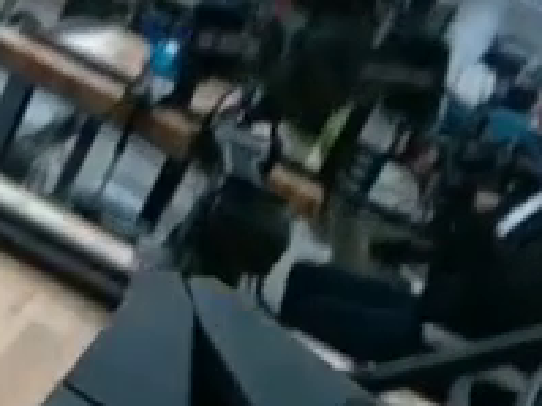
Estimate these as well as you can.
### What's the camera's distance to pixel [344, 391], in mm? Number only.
77

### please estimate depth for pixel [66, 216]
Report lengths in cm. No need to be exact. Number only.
95

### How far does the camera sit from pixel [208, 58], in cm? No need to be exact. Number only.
68

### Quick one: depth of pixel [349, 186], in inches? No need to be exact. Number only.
88

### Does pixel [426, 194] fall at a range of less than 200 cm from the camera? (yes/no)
No

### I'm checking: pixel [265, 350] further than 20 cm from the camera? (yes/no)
No

